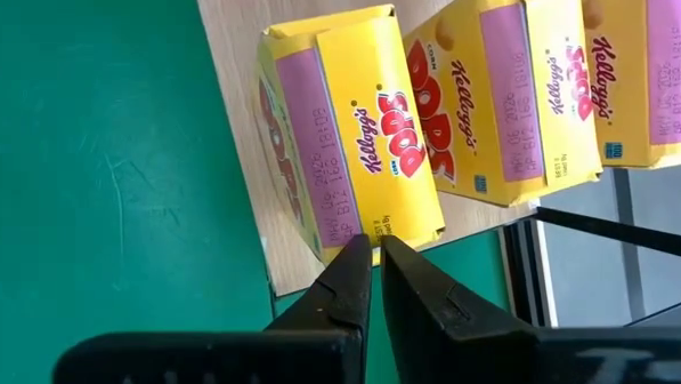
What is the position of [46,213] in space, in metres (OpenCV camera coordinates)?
(-0.186, 0.013, 0.235)

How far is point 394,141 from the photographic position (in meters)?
0.105

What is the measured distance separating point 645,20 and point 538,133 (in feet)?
0.208

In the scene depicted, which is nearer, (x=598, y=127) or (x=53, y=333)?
(x=598, y=127)

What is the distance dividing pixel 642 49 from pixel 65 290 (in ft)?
1.083

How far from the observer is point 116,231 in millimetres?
245

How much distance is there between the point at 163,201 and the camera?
0.822 ft

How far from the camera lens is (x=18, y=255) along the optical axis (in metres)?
0.234

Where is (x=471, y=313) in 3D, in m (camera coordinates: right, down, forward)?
(0.022, 0.021, 0.063)

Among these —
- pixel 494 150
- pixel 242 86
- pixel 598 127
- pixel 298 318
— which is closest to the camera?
pixel 298 318

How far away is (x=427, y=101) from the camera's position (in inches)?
6.26

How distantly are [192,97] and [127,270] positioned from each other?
123mm

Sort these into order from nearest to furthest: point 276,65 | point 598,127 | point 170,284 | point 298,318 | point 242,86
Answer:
point 298,318
point 276,65
point 598,127
point 242,86
point 170,284

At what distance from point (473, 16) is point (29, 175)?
10.47 inches

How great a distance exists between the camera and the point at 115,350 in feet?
0.113

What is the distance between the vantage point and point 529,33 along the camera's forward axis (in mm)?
113

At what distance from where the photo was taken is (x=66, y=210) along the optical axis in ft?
0.780

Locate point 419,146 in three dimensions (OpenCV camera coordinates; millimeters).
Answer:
(23, -13, 109)

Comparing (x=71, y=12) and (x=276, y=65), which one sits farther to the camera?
(x=71, y=12)

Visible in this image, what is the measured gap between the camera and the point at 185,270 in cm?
25.8

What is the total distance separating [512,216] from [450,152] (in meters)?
0.140

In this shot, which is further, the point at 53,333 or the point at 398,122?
the point at 53,333

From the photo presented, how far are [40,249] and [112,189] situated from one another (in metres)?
0.057
